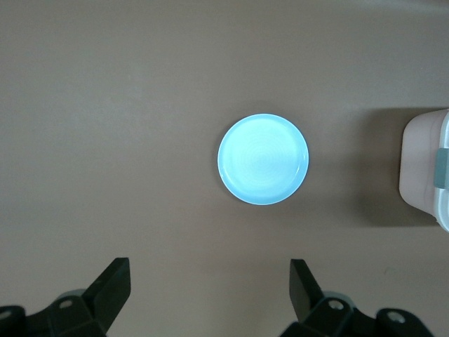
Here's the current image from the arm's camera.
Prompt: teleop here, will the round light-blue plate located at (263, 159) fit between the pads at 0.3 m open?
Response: Yes

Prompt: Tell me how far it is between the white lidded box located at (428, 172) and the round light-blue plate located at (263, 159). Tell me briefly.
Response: Roughly 0.296 m.

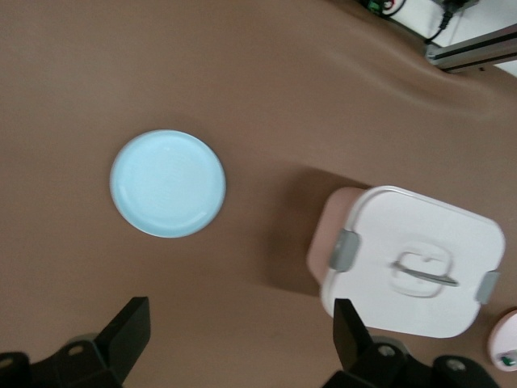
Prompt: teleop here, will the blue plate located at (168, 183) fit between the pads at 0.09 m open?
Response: No

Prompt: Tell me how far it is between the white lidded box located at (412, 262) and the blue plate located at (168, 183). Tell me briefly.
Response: Roughly 0.440 m.

